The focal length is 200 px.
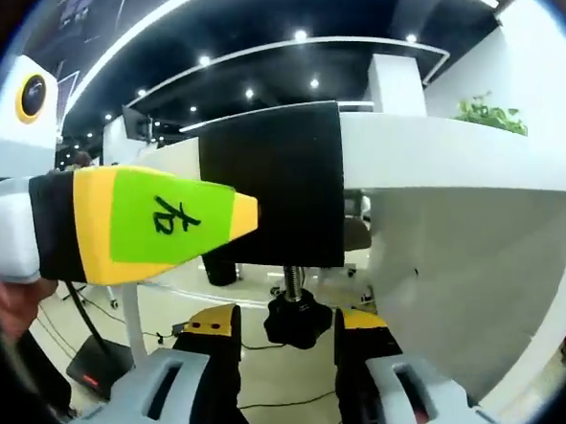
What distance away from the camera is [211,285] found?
1.300 metres

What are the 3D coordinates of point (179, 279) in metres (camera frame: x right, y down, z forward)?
(-0.810, 0.528, 1.368)

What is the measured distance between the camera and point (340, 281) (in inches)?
48.21

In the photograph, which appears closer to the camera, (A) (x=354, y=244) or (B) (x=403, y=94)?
(A) (x=354, y=244)

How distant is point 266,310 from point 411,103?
3240 millimetres

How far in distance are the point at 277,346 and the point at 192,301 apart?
645 millimetres

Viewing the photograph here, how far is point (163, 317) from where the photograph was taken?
36.32 inches

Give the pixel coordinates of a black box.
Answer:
(95,368)

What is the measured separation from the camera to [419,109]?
2.273 metres

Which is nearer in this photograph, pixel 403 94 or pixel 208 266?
pixel 208 266

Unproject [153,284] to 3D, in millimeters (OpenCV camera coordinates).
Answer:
(-1016, 567, 1274)

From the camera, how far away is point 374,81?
2.543 meters

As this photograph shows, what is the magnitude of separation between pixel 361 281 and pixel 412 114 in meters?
2.658

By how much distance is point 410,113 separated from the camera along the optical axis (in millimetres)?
2333

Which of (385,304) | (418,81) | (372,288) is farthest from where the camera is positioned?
(418,81)

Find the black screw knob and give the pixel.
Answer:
(299, 322)

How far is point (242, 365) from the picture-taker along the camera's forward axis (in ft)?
2.117

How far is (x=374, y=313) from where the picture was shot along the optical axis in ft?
2.855

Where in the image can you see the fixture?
(283, 171)

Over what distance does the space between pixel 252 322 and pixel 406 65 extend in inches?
148.96
